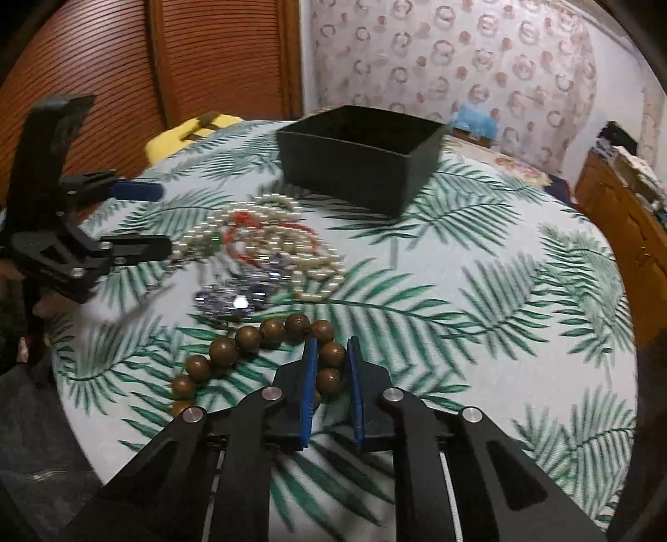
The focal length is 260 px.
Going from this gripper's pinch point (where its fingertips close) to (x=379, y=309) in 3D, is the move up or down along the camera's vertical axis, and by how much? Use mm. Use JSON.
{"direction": "up", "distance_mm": 20}

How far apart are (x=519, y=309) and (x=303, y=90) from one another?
2462mm

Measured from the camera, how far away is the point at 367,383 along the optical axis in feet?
0.279

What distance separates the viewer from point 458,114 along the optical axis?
4.849 ft

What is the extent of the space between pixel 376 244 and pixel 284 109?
138.2cm

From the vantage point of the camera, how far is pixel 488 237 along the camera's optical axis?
184mm

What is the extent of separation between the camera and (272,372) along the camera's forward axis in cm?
12.5

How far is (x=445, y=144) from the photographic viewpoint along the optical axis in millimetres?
1026

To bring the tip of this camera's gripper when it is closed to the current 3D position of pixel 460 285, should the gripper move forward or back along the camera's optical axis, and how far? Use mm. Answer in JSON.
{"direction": "forward", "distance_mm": 26}

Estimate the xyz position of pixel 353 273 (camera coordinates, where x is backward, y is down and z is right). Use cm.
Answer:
(-16.5, -0.5, 1.3)

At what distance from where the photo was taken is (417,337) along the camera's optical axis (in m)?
0.134

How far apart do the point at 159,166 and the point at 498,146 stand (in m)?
2.129

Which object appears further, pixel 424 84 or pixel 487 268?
pixel 424 84

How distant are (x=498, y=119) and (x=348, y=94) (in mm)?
1256

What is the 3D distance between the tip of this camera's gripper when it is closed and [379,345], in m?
0.024

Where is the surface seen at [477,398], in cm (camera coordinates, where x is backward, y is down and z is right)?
(-10.9, 6.1, 7.6)

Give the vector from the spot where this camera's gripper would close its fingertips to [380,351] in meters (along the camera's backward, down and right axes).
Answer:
(-0.001, 0.001, 0.024)

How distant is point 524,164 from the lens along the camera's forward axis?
3.157ft

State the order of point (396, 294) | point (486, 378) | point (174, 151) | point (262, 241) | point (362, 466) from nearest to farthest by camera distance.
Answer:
point (362, 466) < point (486, 378) < point (396, 294) < point (262, 241) < point (174, 151)

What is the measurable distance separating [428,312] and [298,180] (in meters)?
0.169

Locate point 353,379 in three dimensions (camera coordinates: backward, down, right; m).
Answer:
(-0.089, 0.036, 0.008)

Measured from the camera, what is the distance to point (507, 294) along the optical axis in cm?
14.9

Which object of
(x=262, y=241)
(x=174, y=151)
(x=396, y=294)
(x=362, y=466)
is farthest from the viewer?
(x=174, y=151)

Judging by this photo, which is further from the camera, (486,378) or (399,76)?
(399,76)

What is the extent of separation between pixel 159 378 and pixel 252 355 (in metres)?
0.063

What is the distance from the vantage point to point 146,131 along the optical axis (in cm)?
61.8

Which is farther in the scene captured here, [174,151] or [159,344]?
[174,151]
